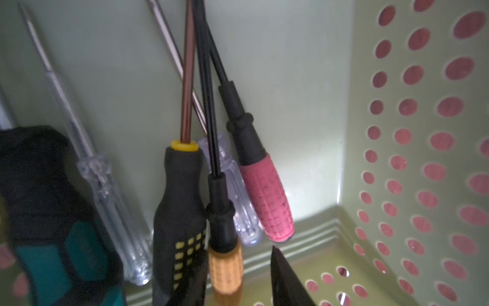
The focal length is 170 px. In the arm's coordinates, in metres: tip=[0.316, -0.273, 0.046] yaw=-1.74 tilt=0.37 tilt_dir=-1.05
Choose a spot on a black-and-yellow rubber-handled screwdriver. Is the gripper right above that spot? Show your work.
Black-and-yellow rubber-handled screwdriver: pixel (179, 236)
Spot straight below the gripper: (241, 249)
Error right in the image ≈ -0.031 m
Error up in the image ≈ 0.016 m
Image right, in the arm's axes = (cos(yaw), sin(yaw)) = (cos(-1.74), sin(-1.74)) = (-0.168, -0.986)
Image up, in the arm's axes = (-sin(yaw), cos(yaw)) = (0.986, -0.168)
Move = error right × image right + error up × image up = -0.031 × (-0.168, -0.986) + 0.016 × (0.986, -0.168) = (0.021, 0.028) m
Goal = tip + move = (0.316, -0.273) + (0.021, 0.028) = (0.337, -0.245) m
Length of the move = √(0.021² + 0.028²) = 0.035 m
Lined up (within 0.02 m)? 0.035 ≥ 0.02, so no
